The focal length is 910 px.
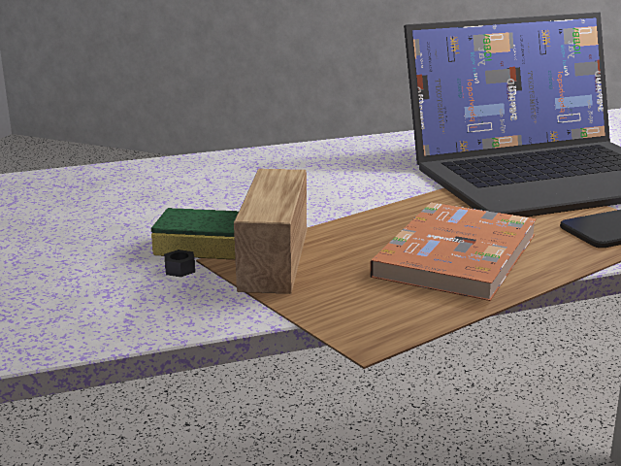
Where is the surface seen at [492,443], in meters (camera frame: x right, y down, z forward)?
(0.404, 0.467, 2.011)

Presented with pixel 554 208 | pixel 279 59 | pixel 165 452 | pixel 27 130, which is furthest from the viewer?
pixel 27 130

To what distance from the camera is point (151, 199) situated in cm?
120.2

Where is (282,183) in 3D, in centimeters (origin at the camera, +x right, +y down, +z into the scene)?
(-3.1, -5.6, 101.3)

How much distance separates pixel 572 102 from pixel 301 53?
229.0 centimetres

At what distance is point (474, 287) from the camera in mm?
920

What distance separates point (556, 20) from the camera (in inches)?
52.96

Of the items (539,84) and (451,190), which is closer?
(451,190)

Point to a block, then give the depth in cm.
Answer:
(271, 231), 90.7 cm

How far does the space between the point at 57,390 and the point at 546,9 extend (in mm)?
2689

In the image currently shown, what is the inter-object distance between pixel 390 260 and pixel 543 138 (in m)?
0.501

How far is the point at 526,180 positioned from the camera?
4.001 ft

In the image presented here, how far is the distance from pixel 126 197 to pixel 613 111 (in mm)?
891

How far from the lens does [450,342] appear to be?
7.975ft

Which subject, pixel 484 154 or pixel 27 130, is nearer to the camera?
pixel 484 154

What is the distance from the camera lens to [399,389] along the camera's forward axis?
221.6cm

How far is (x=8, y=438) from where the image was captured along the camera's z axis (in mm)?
2041

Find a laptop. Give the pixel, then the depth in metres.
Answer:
(514, 113), 1.333 metres

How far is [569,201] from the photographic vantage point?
114.4 centimetres
